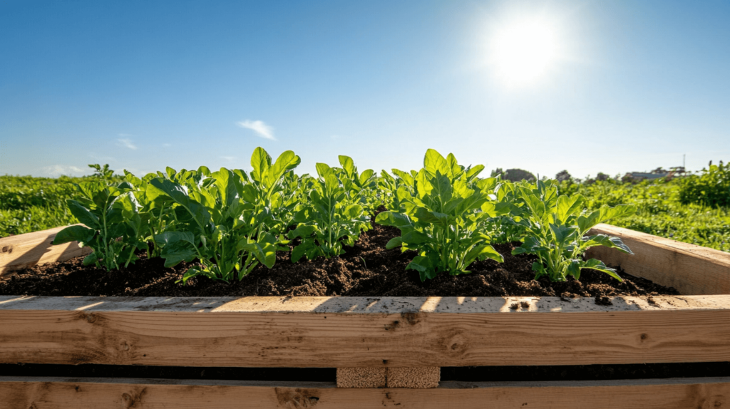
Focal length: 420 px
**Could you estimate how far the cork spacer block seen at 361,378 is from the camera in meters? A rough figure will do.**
Measured from the camera, the cork spacer block seen at 361,378 is 0.74 m away.

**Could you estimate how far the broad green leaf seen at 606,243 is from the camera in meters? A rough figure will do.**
Measured from the camera, the broad green leaf seen at 606,243 is 0.87 m away.

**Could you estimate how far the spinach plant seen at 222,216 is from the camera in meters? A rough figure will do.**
Measured from the camera, the spinach plant seen at 222,216 is 0.84 m away.

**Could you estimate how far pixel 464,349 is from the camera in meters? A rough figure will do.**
Measured from the camera, pixel 464,349 is 0.73 m away.

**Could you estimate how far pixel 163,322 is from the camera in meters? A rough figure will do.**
Measured from the camera, pixel 163,322 is 0.75 m away.

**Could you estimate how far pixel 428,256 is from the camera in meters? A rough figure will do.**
Measured from the camera, pixel 428,256 is 0.94 m away.

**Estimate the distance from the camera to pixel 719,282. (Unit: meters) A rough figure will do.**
As far as I can tell, pixel 719,282 is 0.94 m from the camera.

